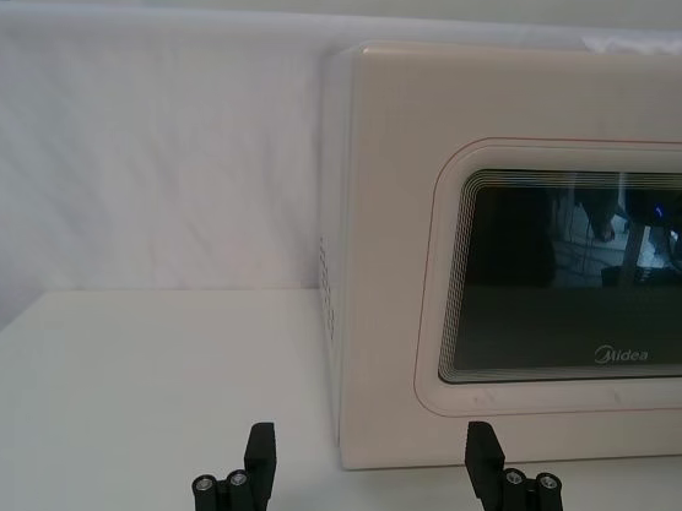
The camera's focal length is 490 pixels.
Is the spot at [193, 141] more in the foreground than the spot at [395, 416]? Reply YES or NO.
NO
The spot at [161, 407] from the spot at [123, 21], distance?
approx. 35.5 cm
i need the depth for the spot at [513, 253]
approx. 25.5 cm
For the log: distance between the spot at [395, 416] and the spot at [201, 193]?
approx. 34.3 cm
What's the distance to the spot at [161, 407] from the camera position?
approx. 37.1 cm
